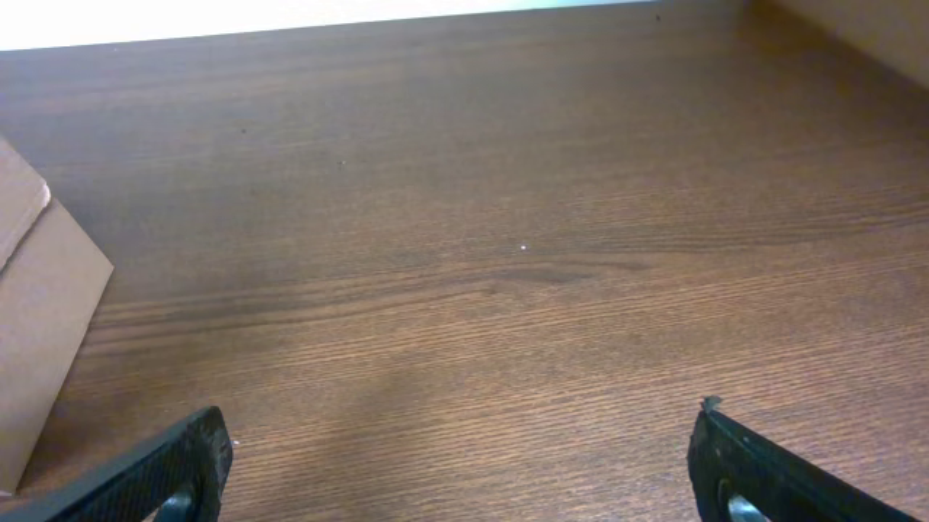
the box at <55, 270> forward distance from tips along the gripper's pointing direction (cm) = 14.5
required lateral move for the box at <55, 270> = left
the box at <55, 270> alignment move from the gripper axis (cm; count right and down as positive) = -21.2, 3.5
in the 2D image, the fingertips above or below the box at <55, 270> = below
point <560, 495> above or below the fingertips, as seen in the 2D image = below
